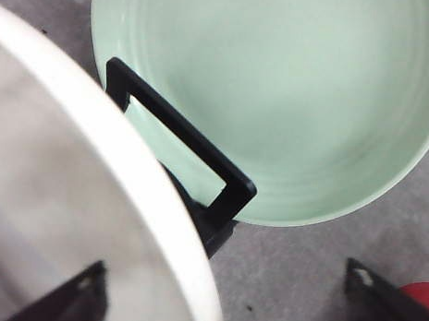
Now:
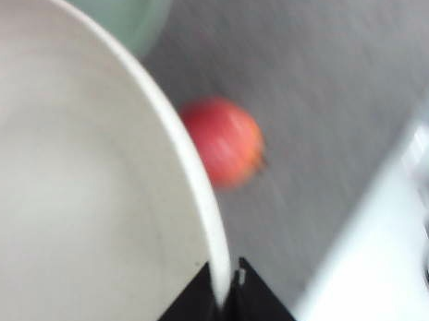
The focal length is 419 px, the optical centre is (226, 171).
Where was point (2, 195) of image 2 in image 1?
out of view
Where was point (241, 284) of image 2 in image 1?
on the gripper
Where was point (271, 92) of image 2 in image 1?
out of view
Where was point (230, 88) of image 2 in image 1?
out of view
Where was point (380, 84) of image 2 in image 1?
out of view
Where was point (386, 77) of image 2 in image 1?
out of view
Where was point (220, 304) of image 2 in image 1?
on the gripper
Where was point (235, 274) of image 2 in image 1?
on the gripper
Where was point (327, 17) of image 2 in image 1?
out of view
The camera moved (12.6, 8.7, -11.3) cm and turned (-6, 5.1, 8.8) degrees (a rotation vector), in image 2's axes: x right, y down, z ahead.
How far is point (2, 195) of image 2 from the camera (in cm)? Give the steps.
Same point in image 1: out of view, so can't triangulate
Estimated depth ≈ 18.2 cm
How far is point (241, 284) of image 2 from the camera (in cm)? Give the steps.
Same point in image 1: it moves with the camera, so can't triangulate
Estimated depth ≈ 10.8 cm
